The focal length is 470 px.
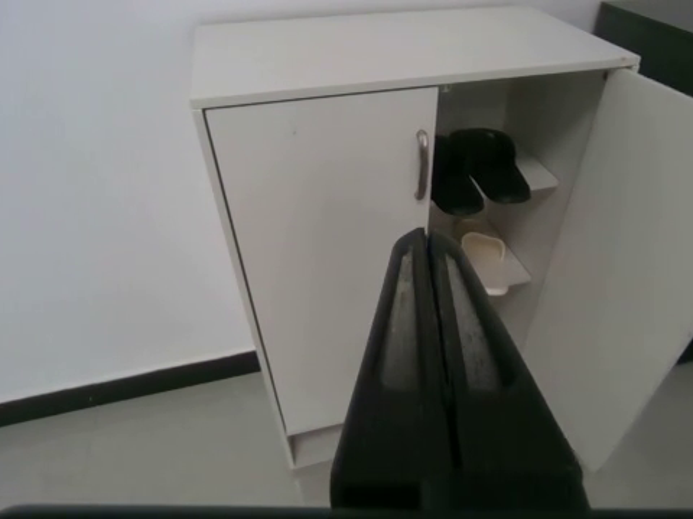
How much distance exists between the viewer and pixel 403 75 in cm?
46.7

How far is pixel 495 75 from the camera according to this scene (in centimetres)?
48.1

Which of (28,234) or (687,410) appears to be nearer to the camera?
(28,234)

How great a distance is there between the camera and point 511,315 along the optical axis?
3.005 feet

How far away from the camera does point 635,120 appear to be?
0.540 metres

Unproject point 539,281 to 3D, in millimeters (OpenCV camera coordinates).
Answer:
(347, 40, 820)

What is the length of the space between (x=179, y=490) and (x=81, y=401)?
0.307m

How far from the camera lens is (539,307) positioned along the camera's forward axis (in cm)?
84.3

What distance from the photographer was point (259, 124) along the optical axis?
1.500ft

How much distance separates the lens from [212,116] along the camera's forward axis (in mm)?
440

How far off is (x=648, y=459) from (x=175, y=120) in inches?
43.81

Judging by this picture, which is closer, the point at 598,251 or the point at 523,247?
the point at 598,251

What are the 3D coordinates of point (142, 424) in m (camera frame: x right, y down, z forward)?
(-0.429, 0.351, 1.037)

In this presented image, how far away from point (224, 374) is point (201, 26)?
2.411 feet

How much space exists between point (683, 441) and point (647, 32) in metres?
0.854

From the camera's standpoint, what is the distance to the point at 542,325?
0.843 meters

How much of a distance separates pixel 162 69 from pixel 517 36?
1.558 ft

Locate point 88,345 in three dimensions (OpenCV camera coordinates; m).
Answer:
(-0.503, 0.169, 0.973)

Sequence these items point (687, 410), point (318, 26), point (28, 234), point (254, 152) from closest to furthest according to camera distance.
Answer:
point (254, 152)
point (318, 26)
point (28, 234)
point (687, 410)

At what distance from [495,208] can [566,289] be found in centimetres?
22.5

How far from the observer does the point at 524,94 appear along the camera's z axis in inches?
29.80

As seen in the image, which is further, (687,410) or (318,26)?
(687,410)

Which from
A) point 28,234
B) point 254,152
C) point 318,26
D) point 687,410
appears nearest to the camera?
point 254,152
